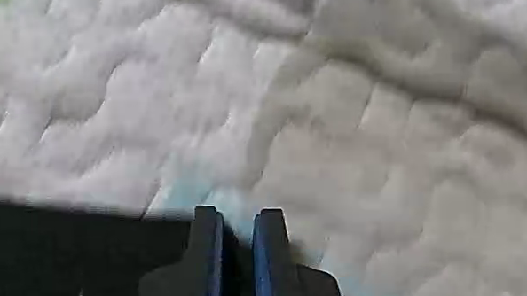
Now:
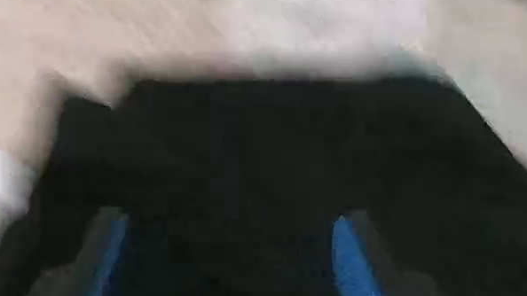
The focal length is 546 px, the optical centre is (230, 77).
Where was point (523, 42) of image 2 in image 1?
[406, 185]
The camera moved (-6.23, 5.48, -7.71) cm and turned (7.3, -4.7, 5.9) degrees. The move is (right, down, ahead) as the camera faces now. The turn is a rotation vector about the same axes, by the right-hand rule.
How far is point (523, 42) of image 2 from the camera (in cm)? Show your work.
Match in image 1: (406, 185)
Lens distortion: too large to triangulate
Depth ≈ 20.5 cm
